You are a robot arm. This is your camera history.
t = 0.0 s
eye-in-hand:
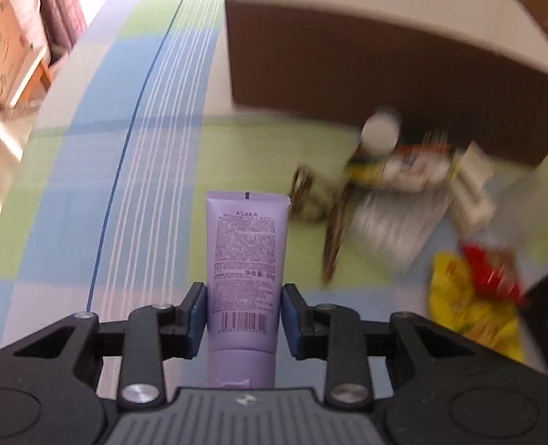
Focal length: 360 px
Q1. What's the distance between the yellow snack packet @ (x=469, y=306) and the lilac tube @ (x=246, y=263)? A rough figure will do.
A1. 7 inches

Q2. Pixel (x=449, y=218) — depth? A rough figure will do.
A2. 11 inches

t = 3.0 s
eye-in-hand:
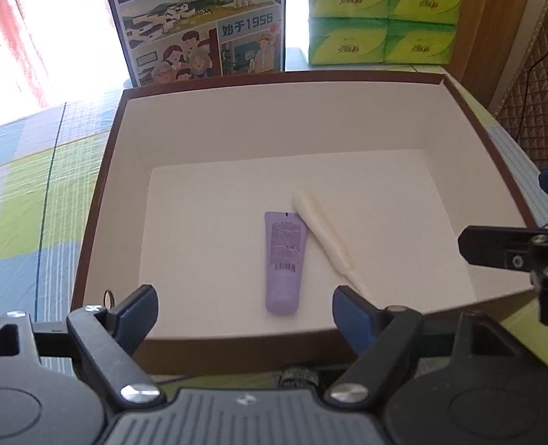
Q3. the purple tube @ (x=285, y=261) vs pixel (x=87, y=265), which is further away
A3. the purple tube @ (x=285, y=261)

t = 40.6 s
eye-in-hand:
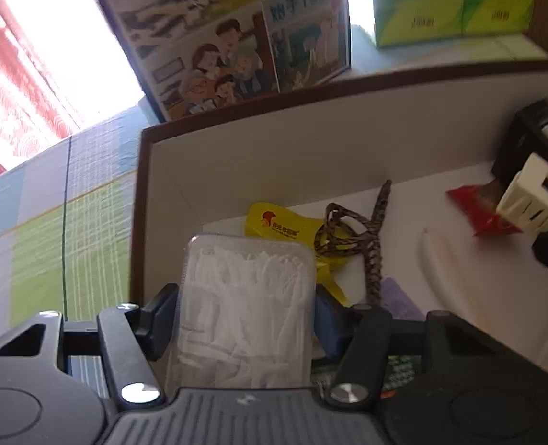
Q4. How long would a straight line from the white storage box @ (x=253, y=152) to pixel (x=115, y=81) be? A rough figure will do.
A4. 48 inches

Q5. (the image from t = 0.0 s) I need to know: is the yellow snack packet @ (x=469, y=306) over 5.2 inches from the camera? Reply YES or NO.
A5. YES

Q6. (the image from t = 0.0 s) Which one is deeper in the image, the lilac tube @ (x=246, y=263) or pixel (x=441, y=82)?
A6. pixel (x=441, y=82)

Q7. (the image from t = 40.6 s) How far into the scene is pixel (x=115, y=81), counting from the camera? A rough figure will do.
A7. 47 inches

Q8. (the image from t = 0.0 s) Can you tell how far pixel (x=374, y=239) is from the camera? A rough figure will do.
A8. 10 inches

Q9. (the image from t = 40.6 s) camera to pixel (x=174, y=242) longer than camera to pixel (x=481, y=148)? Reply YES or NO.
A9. NO

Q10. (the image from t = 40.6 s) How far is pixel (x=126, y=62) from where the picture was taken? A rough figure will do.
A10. 9 inches

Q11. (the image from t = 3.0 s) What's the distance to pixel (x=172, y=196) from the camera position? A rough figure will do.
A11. 15 inches

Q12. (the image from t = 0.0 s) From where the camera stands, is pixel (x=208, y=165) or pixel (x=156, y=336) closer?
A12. pixel (x=156, y=336)

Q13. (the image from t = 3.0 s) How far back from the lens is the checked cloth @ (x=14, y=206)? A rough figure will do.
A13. 15 inches

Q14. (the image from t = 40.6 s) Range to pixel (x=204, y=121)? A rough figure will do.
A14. 8 inches

